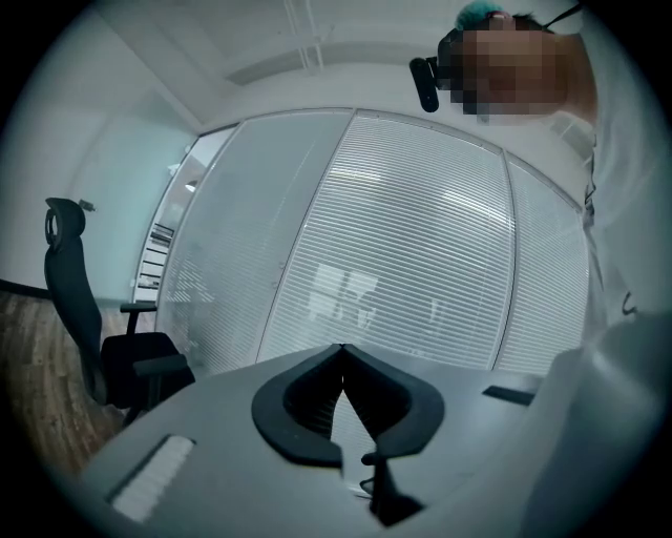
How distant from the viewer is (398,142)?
784mm

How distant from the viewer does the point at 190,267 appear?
888 millimetres

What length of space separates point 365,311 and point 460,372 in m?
0.516

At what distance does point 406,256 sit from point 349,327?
0.395 meters

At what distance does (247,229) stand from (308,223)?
385 mm

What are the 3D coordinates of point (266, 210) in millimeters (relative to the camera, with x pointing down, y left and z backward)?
(-328, 410, -840)

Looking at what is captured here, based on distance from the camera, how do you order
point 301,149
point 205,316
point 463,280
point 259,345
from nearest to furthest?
point 463,280
point 259,345
point 205,316
point 301,149

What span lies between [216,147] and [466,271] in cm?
226.7

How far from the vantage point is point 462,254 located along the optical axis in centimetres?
61.8

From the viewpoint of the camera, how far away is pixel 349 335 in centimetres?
64.2

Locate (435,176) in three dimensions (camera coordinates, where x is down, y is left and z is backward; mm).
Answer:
(-495, -528, -708)

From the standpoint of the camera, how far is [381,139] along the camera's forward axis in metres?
0.808

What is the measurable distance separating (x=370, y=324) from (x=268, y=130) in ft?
5.217

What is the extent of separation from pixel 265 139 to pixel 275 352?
1.489 meters

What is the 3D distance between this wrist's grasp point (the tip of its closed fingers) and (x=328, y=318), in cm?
59.0

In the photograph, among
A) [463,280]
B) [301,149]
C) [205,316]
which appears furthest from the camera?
[301,149]

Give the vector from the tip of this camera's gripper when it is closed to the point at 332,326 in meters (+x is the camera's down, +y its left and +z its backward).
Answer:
(0.202, 0.030, -0.552)

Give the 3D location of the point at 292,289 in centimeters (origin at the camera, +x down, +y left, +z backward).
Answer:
(10.4, 21.2, -72.5)

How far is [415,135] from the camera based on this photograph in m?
0.779

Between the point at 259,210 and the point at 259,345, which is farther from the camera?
the point at 259,210

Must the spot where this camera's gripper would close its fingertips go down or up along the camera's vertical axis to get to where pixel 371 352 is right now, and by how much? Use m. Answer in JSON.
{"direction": "down", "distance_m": 0.302}

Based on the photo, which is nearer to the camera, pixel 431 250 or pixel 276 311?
pixel 431 250

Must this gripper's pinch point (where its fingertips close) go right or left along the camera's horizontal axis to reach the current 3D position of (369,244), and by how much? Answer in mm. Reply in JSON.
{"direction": "right", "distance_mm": 135}

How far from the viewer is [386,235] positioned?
0.694 metres

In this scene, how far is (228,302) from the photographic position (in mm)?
780

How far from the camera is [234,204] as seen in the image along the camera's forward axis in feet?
2.961
